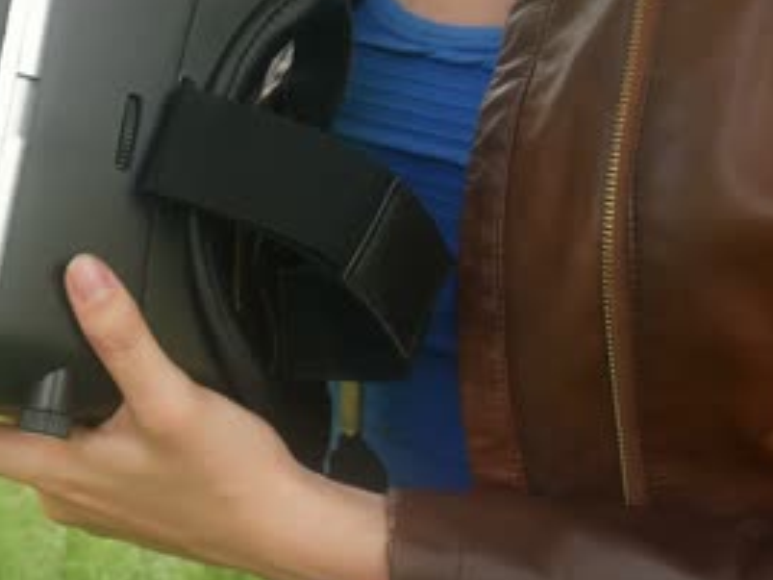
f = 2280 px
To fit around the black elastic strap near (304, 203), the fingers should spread 4.1 centimetres.
